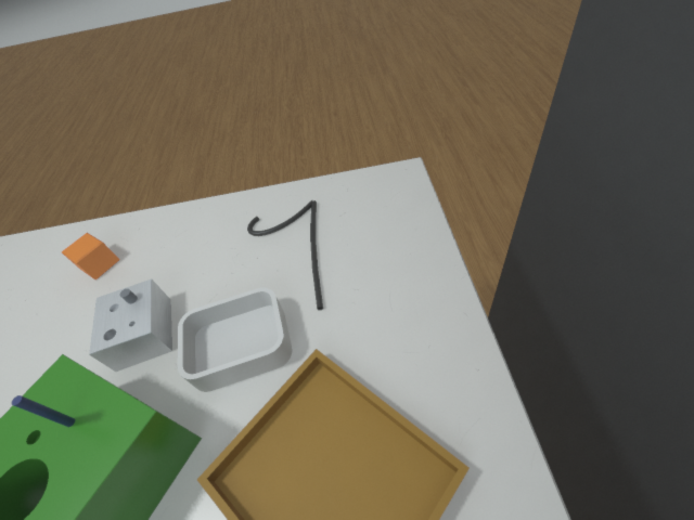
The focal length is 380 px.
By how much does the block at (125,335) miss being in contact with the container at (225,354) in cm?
Approx. 2 cm
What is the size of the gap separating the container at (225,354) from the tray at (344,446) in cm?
Approx. 2 cm
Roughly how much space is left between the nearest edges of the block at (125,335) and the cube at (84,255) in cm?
Approx. 8 cm
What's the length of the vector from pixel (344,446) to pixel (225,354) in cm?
Approx. 14 cm
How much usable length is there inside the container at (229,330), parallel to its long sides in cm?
Approx. 9 cm
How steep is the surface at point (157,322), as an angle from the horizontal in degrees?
Approx. 90 degrees
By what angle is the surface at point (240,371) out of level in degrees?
Approx. 90 degrees
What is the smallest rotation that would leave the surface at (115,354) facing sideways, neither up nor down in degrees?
Approx. 0 degrees
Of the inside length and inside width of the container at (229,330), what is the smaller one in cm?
Approx. 6 cm
